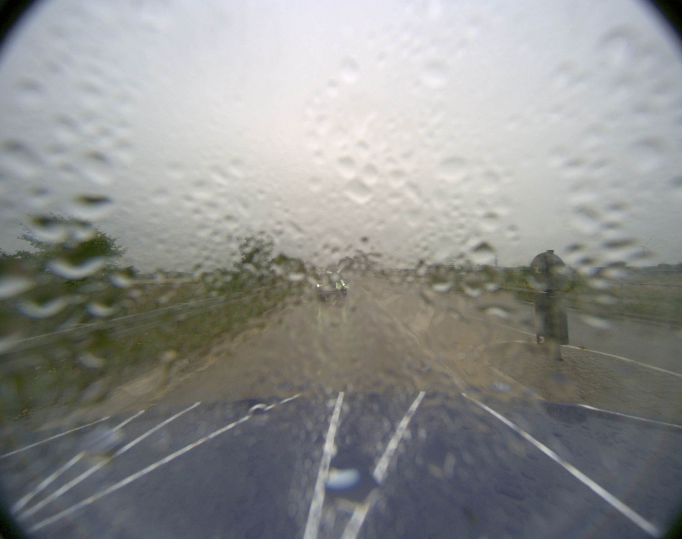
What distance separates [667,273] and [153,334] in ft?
54.3

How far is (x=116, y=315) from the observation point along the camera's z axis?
367 inches

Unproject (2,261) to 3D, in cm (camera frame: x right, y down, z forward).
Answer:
(-1004, -31, 708)

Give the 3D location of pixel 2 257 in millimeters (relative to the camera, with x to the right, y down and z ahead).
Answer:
(-10021, -425, 7067)

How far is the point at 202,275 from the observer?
10.6 m

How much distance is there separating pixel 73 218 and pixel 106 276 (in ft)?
7.96

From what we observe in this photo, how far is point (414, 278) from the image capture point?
2584 centimetres

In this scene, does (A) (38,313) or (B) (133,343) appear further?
(A) (38,313)

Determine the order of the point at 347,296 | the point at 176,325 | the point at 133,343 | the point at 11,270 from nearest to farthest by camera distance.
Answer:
the point at 133,343, the point at 176,325, the point at 11,270, the point at 347,296

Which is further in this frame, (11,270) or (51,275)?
(51,275)

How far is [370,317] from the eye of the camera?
8311mm

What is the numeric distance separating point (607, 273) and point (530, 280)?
41.4ft

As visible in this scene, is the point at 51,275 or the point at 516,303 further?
the point at 516,303

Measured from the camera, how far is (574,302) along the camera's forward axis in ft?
31.1

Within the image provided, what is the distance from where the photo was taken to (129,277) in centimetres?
833

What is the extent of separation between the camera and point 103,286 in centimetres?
770

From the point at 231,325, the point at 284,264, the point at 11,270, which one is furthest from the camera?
the point at 284,264

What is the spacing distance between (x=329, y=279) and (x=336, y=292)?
3.26 metres

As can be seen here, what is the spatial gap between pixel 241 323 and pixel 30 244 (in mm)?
7050

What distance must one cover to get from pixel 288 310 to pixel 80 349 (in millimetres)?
7210

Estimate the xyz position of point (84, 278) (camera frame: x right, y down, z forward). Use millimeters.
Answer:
(-7884, 191, 7309)

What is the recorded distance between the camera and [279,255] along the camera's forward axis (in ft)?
74.5

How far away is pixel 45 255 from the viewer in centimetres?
681
